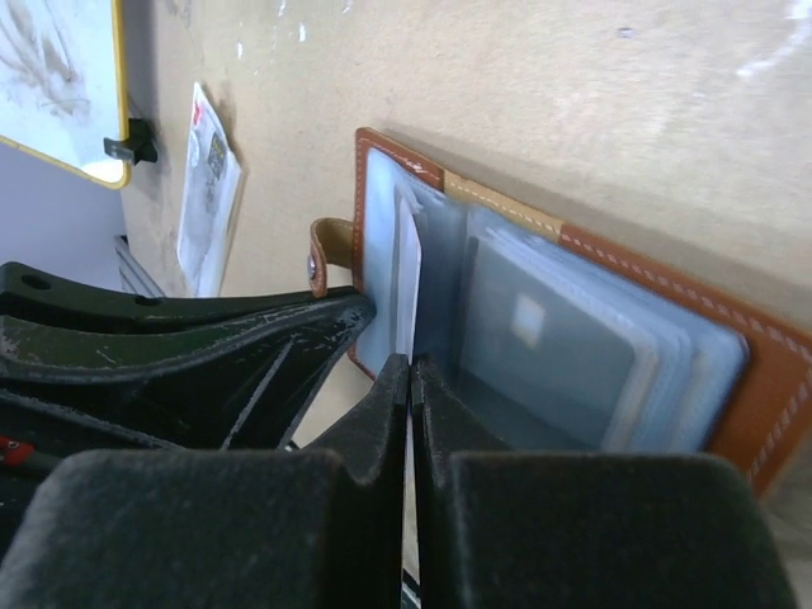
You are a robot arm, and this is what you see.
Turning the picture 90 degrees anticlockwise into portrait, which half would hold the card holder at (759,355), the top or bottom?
Top
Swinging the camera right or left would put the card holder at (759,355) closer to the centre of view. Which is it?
Right
